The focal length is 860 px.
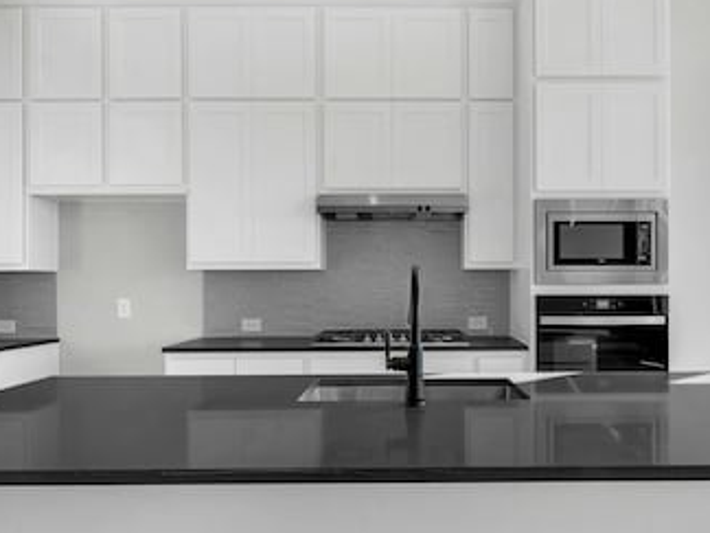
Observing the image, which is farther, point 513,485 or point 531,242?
point 531,242

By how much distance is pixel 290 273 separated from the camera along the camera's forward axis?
5159mm

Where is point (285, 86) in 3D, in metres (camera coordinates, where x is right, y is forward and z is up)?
(-0.37, 4.74, 0.98)

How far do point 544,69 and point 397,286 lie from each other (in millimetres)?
1547

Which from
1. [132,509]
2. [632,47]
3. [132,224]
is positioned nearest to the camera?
[132,509]

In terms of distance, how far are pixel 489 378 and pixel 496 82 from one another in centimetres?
239

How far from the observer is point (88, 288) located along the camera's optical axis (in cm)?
522

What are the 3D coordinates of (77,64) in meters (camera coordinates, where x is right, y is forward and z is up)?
(-1.50, 4.80, 1.10)

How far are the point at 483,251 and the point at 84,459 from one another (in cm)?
336

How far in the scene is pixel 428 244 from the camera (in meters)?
5.11

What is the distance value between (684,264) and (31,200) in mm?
3766

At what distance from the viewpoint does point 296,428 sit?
186 centimetres

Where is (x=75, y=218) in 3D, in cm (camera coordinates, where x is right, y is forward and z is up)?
(-165, 522, 28)

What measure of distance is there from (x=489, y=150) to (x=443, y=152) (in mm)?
254

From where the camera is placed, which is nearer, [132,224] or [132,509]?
[132,509]

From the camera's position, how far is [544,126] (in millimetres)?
4295

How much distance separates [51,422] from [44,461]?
1.49ft

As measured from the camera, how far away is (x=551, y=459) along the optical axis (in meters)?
1.51

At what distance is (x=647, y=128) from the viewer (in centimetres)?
427

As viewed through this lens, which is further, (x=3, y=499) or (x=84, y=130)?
(x=84, y=130)

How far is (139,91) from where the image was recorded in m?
4.78

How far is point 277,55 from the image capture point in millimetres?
4750

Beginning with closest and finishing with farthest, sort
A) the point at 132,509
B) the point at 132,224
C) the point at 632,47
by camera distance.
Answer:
the point at 132,509, the point at 632,47, the point at 132,224
